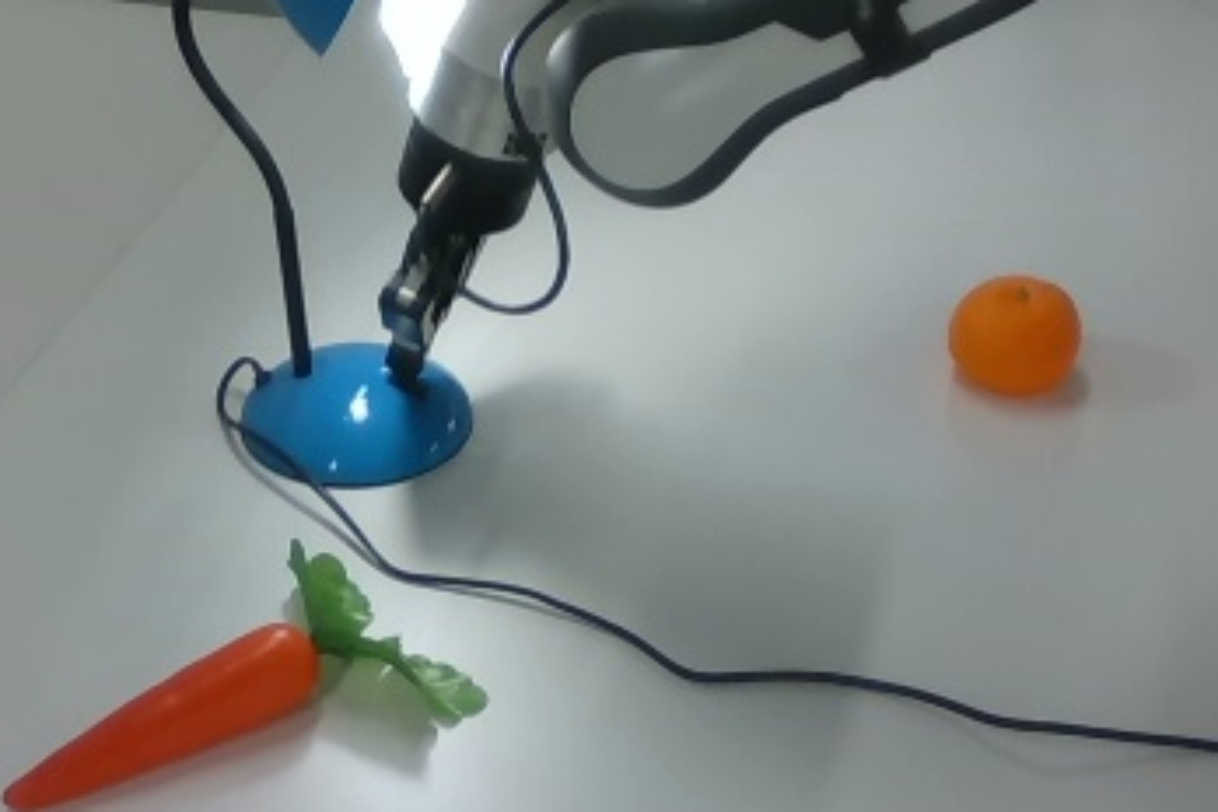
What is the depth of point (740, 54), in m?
0.93
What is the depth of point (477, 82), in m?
1.07
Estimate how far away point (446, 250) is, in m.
1.15
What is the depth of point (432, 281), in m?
1.17
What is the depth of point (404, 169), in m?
1.14
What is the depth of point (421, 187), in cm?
113.3
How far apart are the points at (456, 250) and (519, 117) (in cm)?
10.9
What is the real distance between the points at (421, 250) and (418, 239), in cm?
0.7
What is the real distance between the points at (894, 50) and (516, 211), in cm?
27.2
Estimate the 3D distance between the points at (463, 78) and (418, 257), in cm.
11.7
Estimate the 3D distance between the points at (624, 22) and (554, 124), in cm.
6.1
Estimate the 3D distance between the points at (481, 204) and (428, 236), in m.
0.04
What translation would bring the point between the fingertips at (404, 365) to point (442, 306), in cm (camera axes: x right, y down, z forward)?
2.1, -3.0, -5.9
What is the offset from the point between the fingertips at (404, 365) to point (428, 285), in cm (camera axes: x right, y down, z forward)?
1.3, -3.9, -8.3
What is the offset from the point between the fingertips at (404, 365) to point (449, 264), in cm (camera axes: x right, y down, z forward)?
2.4, -5.0, -8.6
